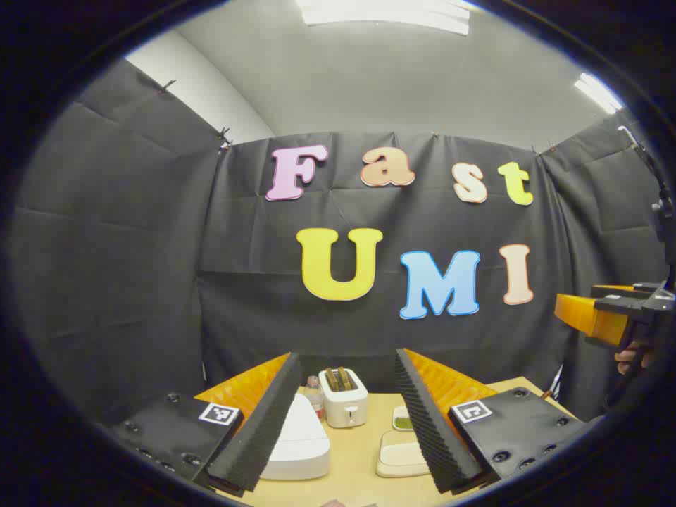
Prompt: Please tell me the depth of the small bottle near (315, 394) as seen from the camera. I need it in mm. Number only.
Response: 624

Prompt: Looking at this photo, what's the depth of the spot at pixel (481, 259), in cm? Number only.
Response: 89.2

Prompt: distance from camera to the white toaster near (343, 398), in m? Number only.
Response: 0.573

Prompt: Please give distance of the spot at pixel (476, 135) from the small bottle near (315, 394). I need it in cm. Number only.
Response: 323.5

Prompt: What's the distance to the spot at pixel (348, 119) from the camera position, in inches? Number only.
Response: 94.7

